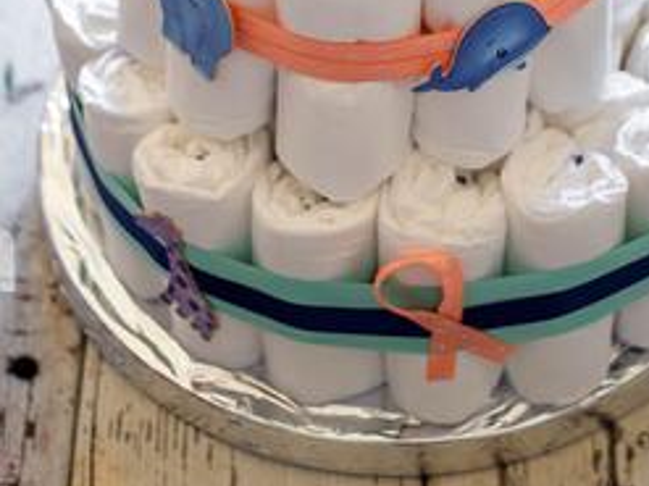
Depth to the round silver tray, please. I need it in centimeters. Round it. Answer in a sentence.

It's roughly 119 centimetres from the lens.

